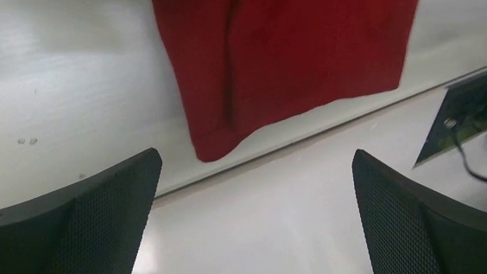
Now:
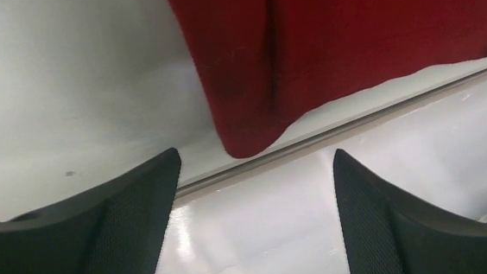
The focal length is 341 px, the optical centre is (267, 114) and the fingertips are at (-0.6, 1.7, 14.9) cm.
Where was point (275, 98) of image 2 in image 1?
[232, 116]
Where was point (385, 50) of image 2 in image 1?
[304, 86]
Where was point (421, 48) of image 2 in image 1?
[329, 85]
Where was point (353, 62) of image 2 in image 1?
[283, 94]
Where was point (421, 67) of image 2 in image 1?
[331, 99]
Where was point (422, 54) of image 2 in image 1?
[330, 89]
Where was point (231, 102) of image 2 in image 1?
[201, 118]
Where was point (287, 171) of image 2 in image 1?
[242, 182]
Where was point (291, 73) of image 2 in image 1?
[242, 98]
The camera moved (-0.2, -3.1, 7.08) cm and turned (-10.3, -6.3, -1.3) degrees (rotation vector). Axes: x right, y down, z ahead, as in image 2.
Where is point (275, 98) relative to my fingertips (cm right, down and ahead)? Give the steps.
Same point in image 1: (232, 116)
Lens distortion: small
Without the rotation = (232, 116) rotated by (10.3, 6.3, 1.3) degrees = (270, 54)
Disparity in y = 54 - 98 = -44 px
Pixels from centre = 54 - 114 = -60 px
Depth = (focal length × move down - pixels from centre × move ahead) / disparity = (341 × (-3.1) - (-60) × 7.08) / (-44) = (-1057.1 - (-424.8)) / (-44) = -632.3 / (-44) = 14.4 cm
Right of the camera = (x - centre x) × depth / focal length = (275 - 267) × 14.4 / 341 = 0.3 cm
Down from the camera = (y - centre y) × depth / focal length = (98 - 114) × 14.4 / 341 = -0.7 cm
Offset = (right, down, depth) - fingertips = (0.3, -0.7, 14.4) - (-0.6, 1.7, 14.9) = (0.9, -2.4, -0.5) cm
Would the fingertips close on that exact spot? no
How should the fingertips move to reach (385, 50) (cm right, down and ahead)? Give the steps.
Same point in image 1: (304, 86)
Lens distortion: small
Without the rotation = (304, 86) rotated by (10.3, 6.3, 1.3) degrees = (346, 23)
Disparity in x = 346 - 385 = -39 px
Pixels from centre = 346 - 267 = 79 px
Depth = (focal length × move right - pixels from centre × move ahead) / disparity = (341 × (-0.2) - 79 × 7.08) / (-39) = (-68.2 - 559.32) / (-39) = -627.52 / (-39) = 16.1 cm
Right of the camera = (x - centre x) × depth / focal length = (385 - 267) × 16.1 / 341 = 5.6 cm
Down from the camera = (y - centre y) × depth / focal length = (50 - 114) × 16.1 / 341 = -3.0 cm
Offset = (right, down, depth) - fingertips = (5.6, -3.0, 16.1) - (-0.6, 1.7, 14.9) = (6.2, -4.7, 1.2) cm
Would the fingertips close on that exact spot? no
